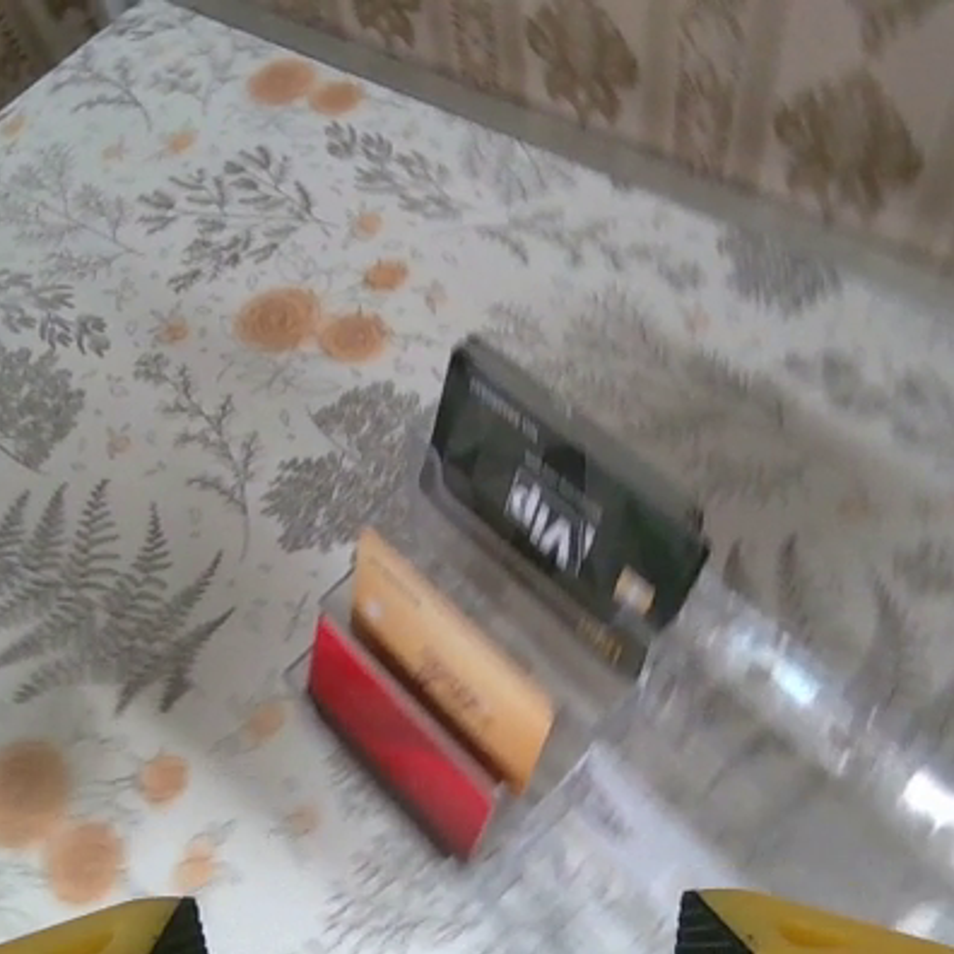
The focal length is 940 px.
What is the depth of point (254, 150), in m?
0.508
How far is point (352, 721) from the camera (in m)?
0.320
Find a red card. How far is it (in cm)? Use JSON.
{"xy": [403, 735], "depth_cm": 29.8}
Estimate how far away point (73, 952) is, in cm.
7.8
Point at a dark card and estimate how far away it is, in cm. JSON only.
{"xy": [569, 495], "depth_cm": 25.2}
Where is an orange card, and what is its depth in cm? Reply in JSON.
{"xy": [449, 658], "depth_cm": 28.6}
